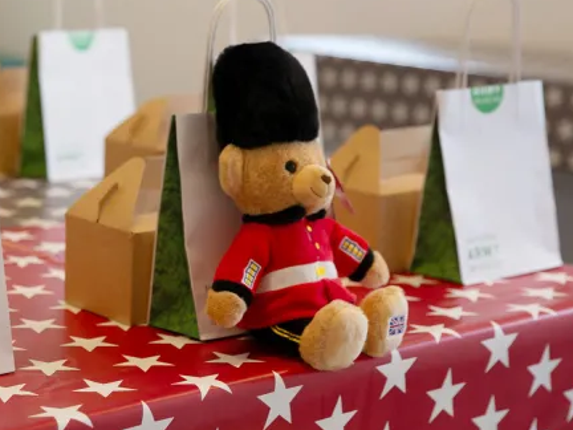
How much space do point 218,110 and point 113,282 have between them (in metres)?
0.23

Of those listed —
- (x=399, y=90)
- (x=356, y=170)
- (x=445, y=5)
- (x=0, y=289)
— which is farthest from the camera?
(x=445, y=5)

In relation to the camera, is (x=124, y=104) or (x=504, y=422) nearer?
(x=504, y=422)

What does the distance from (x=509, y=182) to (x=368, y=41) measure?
196 cm

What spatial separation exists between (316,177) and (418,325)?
0.24 metres

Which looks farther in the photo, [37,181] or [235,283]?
[37,181]

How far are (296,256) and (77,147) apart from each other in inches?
39.0

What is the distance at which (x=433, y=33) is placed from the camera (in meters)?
3.71

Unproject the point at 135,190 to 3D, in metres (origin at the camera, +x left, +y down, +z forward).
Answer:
(0.17, -0.03, 1.41)

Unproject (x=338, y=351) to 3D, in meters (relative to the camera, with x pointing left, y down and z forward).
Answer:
(-0.05, 0.13, 1.21)

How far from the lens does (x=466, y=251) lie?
1.60 meters

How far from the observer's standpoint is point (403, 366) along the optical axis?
1306 millimetres

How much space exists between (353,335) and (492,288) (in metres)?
0.42

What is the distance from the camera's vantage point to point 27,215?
190cm

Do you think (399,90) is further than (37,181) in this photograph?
Yes

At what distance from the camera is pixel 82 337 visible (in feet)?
4.28

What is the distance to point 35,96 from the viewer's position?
7.00 ft

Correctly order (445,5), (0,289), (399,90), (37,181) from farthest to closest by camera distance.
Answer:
(445,5), (399,90), (37,181), (0,289)

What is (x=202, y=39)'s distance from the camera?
4187 millimetres

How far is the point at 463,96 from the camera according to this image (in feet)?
5.29

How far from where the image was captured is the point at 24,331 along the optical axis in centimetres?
131

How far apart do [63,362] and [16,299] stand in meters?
0.25

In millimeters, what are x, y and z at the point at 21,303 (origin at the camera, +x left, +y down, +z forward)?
(300, 100, 1425)
